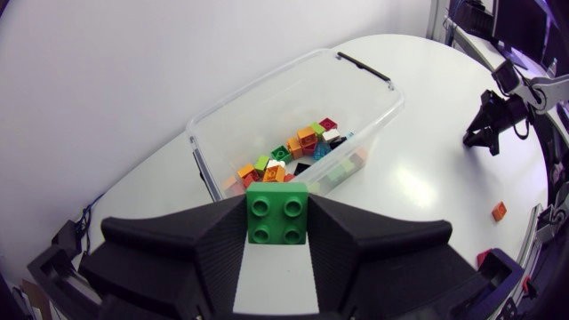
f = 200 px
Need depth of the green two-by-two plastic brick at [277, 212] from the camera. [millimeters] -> ~100 mm
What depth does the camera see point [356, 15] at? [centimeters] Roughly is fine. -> ~63 cm
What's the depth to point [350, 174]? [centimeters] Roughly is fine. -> ~36 cm
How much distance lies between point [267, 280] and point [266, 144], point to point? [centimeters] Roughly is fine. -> ~25 cm
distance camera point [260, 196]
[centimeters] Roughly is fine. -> ~10 cm
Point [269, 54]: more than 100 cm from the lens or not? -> Nope
